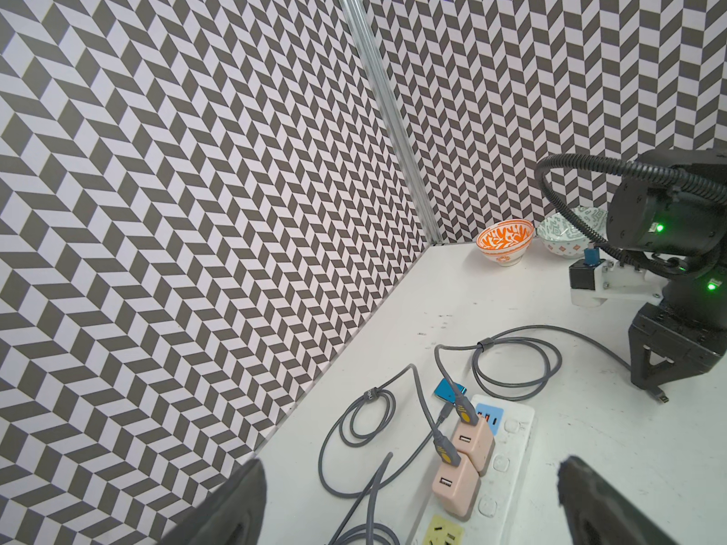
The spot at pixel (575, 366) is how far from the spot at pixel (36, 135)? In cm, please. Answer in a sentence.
The segment joining the spot at pixel (36, 135) and the spot at pixel (575, 366) has a length of 66.9 centimetres.
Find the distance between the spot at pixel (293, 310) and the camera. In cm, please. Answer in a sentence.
The estimated depth of the spot at pixel (293, 310) from the camera is 58.3 centimetres.
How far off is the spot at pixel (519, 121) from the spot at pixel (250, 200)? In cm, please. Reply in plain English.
Straight-line distance, the spot at pixel (250, 200) to the spot at pixel (519, 121): 52.3 centimetres.
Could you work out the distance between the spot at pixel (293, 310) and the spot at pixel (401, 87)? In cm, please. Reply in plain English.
Straight-line distance, the spot at pixel (293, 310) to the spot at pixel (401, 87): 51.5 centimetres.
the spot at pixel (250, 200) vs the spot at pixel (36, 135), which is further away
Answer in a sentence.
When the spot at pixel (250, 200) and the spot at pixel (36, 135) are compared by camera distance, the farther is the spot at pixel (250, 200).
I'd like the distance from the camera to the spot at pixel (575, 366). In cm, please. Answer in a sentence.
From the viewpoint of this photo, the spot at pixel (575, 366) is 36.1 centimetres away.
